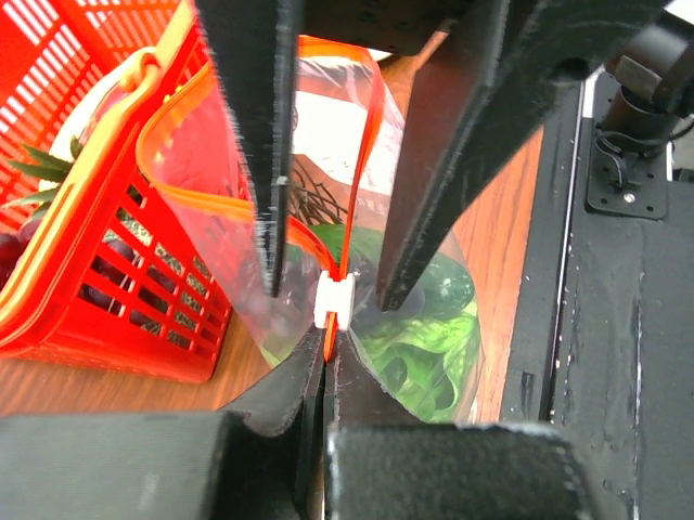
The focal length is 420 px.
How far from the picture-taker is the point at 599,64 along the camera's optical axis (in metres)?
0.074

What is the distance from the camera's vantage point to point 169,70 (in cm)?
22.7

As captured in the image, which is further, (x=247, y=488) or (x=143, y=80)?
(x=143, y=80)

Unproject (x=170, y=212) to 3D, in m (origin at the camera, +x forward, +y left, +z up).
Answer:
(0.274, 0.119, 0.033)

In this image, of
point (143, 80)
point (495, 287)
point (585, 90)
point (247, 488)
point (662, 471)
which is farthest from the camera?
point (585, 90)

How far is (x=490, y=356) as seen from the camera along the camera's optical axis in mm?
365

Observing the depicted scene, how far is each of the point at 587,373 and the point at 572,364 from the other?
1.3cm

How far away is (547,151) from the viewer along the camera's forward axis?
1.505 feet

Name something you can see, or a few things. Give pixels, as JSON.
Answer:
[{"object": "red-orange zipper strip", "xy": [368, 152]}]

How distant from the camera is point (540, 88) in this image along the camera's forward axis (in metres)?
0.078

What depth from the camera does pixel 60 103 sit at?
49.2 centimetres

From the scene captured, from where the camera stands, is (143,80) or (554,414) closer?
(143,80)

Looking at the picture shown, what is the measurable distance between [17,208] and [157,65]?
347 mm

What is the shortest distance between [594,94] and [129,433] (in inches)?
22.86

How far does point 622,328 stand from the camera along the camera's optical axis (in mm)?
357

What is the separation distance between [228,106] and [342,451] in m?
0.071

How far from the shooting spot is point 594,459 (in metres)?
0.315

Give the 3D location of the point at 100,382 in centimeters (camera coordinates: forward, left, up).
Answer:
(39.6, 24.0, -11.3)
